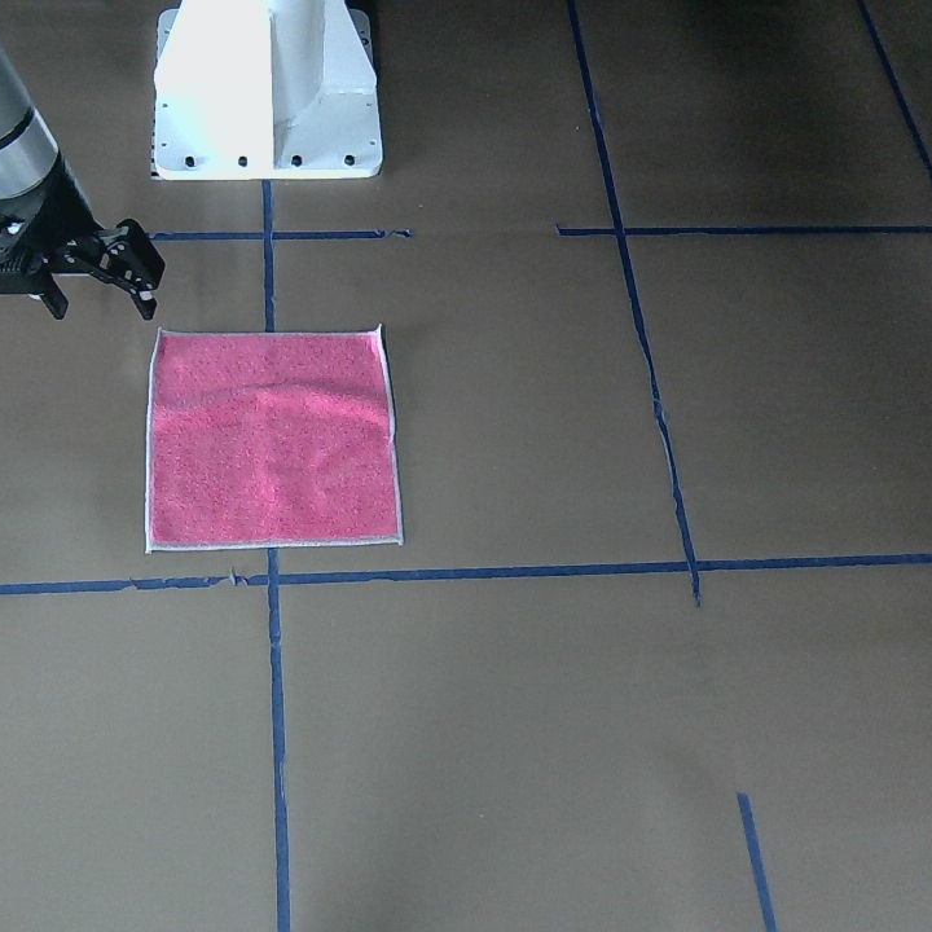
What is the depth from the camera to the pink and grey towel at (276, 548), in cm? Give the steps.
Physical span ≈ 24.3 cm
Edges: (148, 553), (404, 543)
Span in pixels = sqrt((404 - 148)^2 + (553 - 543)^2) = 256 px
Focal length ≈ 890 px
Depth = focal length * physical span / span in pixels = 890 * 24.3 / 256 = 84.5 cm
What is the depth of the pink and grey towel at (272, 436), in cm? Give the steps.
Physical span ≈ 24.6 cm
Edges: (148, 441), (395, 432)
Span in pixels = sqrt((395 - 148)^2 + (441 - 432)^2) = 247 px
Depth = focal length * physical span / span in pixels = 890 * 24.6 / 247 = 88.6 cm
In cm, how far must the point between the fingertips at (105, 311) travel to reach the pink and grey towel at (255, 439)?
18.7
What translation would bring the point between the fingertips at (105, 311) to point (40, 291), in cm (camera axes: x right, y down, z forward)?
-5.0, -1.2, -3.2
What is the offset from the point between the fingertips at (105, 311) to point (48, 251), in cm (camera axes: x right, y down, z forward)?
-1.5, -2.6, -12.0
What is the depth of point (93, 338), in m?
0.932
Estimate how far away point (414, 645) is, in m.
0.816
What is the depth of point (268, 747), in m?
0.772
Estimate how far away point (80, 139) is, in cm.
104.1
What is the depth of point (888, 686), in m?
0.816
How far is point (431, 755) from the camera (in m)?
0.778
